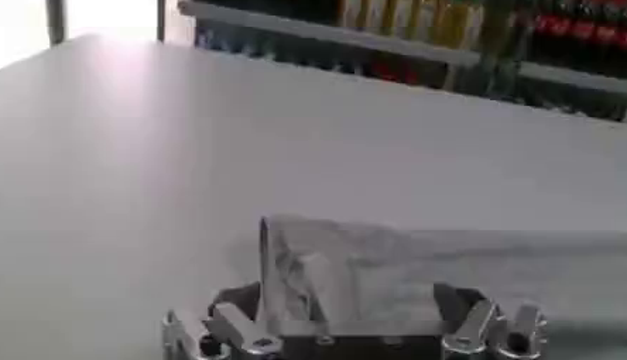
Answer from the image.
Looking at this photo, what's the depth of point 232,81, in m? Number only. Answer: 0.56
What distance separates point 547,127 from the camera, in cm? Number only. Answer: 61
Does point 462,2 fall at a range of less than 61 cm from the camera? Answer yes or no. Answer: no
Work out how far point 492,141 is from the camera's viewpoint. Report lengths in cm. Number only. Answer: 52
